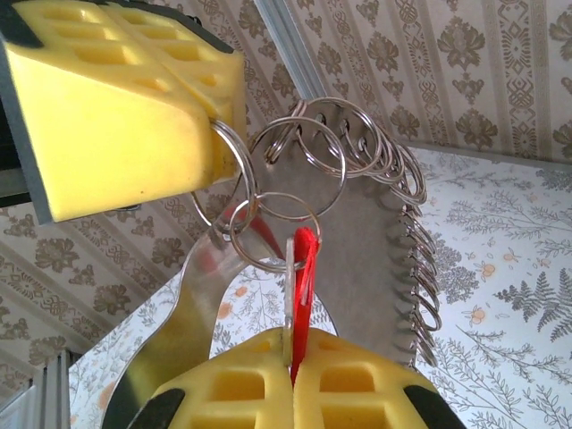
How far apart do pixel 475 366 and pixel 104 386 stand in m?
0.529

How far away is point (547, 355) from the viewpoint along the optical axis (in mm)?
303

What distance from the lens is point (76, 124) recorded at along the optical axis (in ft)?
0.209

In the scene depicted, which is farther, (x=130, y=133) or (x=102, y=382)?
(x=102, y=382)

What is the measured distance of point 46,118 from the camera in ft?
0.209

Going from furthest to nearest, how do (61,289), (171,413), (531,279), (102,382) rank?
1. (61,289)
2. (102,382)
3. (531,279)
4. (171,413)

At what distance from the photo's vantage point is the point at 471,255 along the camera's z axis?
0.411m

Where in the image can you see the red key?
(304, 286)

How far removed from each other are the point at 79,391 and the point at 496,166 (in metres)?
0.732

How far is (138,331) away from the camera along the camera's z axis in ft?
1.990

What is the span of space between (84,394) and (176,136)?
2.130 feet

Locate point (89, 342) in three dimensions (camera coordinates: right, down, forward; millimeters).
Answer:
(-400, 258, 695)

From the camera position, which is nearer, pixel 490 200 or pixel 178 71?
pixel 178 71

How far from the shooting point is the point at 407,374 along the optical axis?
0.067 metres

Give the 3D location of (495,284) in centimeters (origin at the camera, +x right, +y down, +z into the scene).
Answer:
(22.2, 7.5, 37.1)

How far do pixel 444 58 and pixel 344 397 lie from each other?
1.819 feet

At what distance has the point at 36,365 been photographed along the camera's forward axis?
2.141 ft

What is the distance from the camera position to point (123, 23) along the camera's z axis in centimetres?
8.5

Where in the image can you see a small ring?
(273,232)
